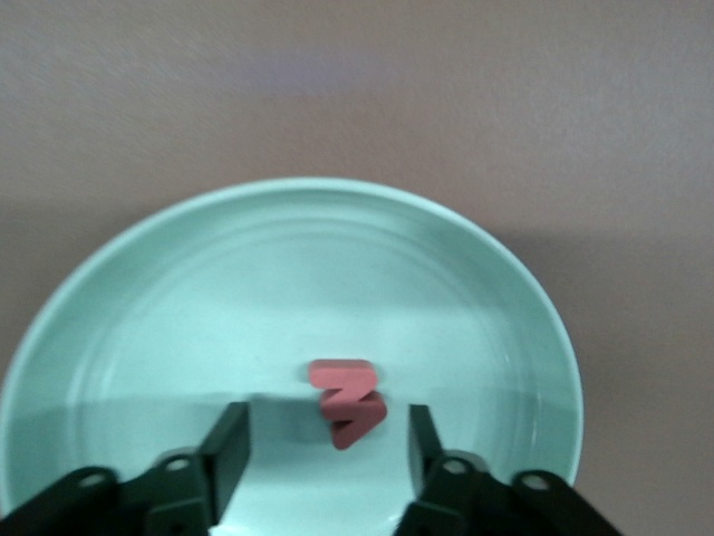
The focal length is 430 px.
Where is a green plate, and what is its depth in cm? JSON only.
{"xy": [490, 290], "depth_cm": 15.6}
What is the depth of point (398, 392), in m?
0.169
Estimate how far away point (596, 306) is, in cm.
18.0
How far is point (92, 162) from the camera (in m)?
0.144
